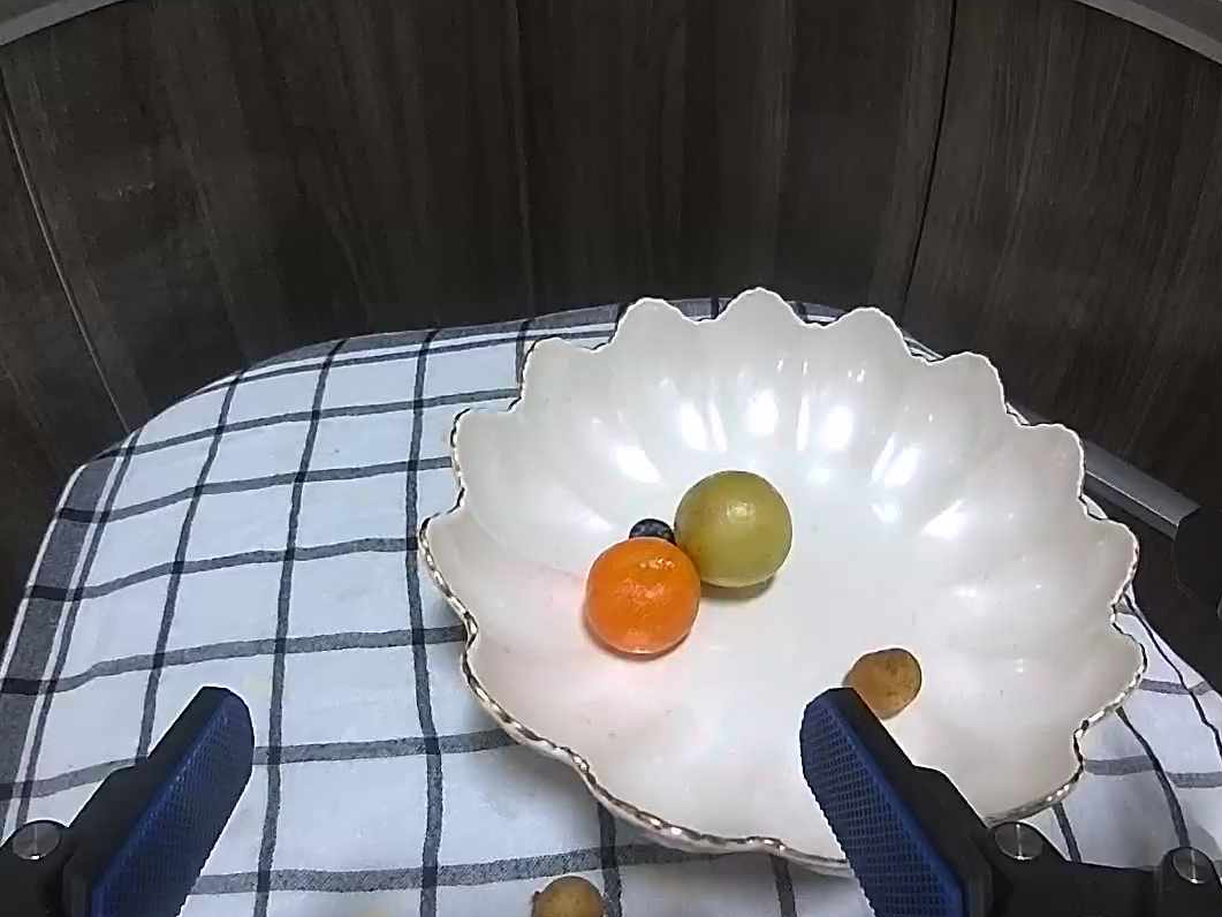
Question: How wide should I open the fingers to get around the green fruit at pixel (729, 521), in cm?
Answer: Close to 4.4 centimeters.

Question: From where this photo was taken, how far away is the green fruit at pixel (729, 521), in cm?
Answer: Maybe 26.4 centimeters.

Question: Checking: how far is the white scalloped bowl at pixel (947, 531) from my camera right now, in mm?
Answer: 295 millimeters.

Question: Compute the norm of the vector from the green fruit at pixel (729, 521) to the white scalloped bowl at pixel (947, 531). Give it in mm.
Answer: Around 128 millimeters, point to point.

